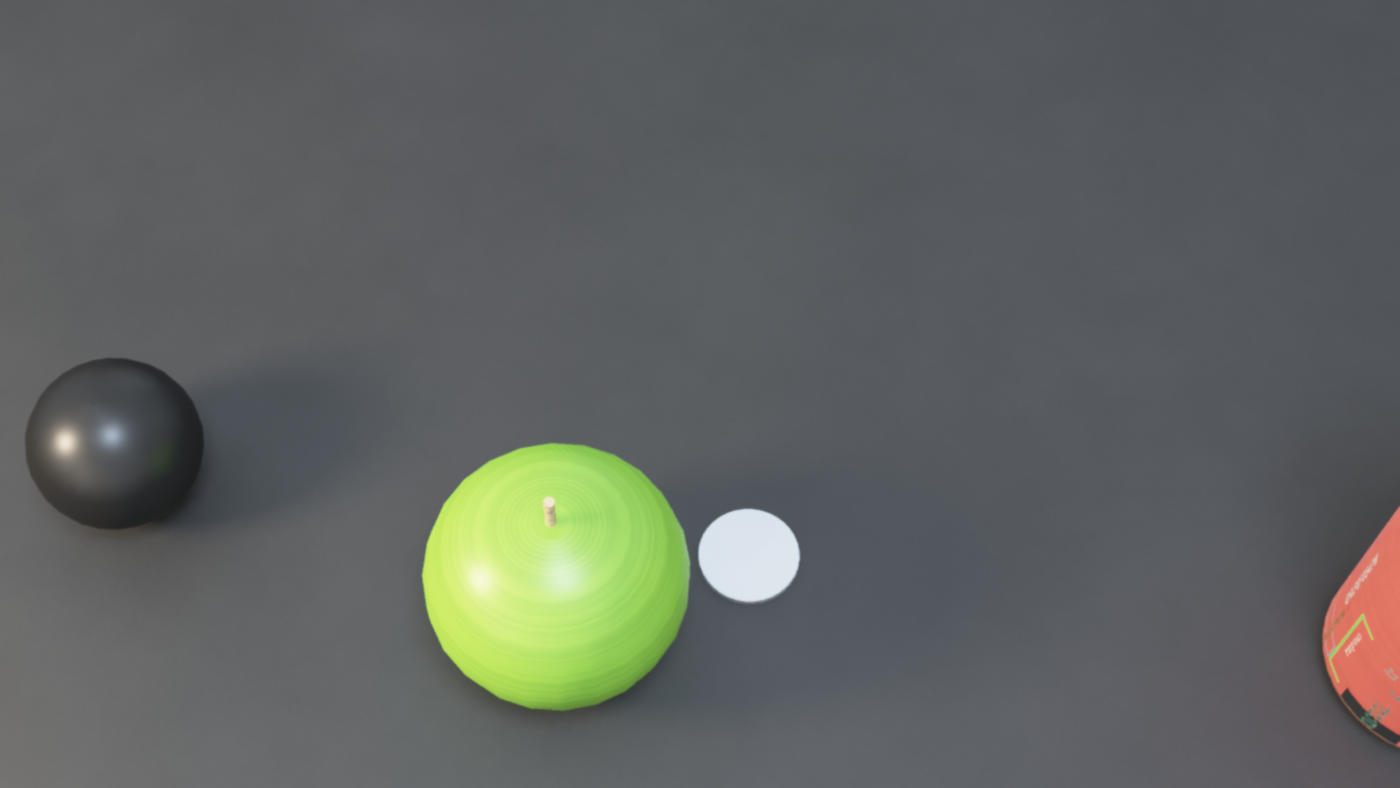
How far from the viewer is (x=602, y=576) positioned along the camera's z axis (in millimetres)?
443

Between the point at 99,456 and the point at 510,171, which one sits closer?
the point at 99,456

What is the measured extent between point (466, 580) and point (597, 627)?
31 mm

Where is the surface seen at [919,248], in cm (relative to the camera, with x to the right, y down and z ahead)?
(6.1, -4.0, 55.3)

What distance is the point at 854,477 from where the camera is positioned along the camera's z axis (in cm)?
51.7

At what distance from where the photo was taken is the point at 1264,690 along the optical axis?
1.608 ft

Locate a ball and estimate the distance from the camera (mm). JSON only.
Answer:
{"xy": [114, 443], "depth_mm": 474}

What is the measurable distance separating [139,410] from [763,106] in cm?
20.2

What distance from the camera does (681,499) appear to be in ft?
1.685

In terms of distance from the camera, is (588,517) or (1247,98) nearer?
(588,517)

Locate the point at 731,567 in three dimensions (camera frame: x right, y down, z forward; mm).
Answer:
(8, 44, 502)

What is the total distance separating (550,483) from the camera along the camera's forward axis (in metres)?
0.452

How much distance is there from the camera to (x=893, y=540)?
20.03 inches

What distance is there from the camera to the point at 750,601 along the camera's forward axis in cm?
49.8

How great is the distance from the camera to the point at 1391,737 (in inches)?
18.77

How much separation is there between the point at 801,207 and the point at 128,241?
0.187m

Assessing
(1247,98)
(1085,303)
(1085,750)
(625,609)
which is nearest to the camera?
(625,609)

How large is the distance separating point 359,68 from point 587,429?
0.139 metres
